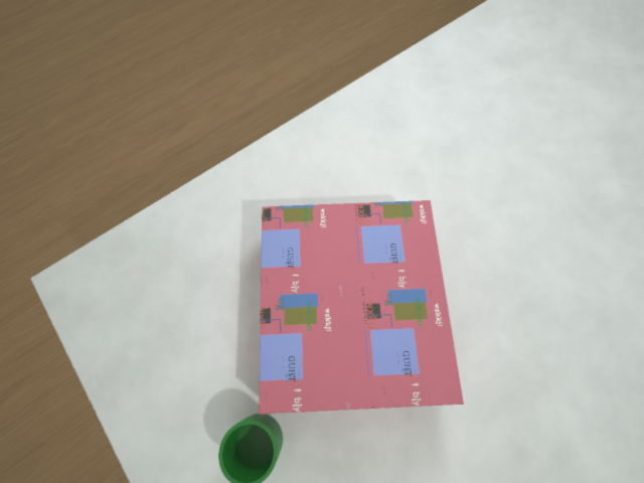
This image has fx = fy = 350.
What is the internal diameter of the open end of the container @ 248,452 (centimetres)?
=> around 4.9 cm
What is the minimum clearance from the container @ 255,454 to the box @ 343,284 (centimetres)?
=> around 0.8 cm
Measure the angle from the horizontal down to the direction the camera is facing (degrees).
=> around 70°
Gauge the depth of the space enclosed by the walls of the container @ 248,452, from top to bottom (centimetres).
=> around 5.9 cm
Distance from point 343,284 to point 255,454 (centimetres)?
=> around 21.3 cm
